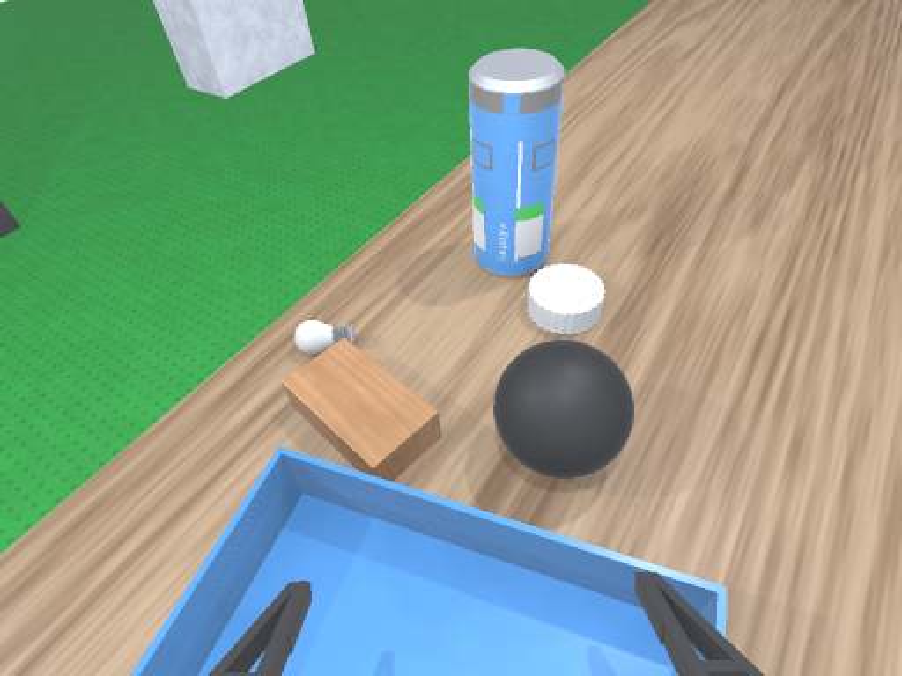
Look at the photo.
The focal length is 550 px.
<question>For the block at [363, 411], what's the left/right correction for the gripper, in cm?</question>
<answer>5.0 cm left</answer>
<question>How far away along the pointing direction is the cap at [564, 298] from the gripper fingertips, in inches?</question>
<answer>about 9.2 in</answer>
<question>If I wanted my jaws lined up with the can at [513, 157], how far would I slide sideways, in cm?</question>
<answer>3.0 cm right</answer>
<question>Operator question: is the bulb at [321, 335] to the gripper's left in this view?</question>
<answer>yep</answer>
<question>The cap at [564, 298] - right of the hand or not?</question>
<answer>yep</answer>
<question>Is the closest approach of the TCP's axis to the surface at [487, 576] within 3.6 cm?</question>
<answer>nope</answer>
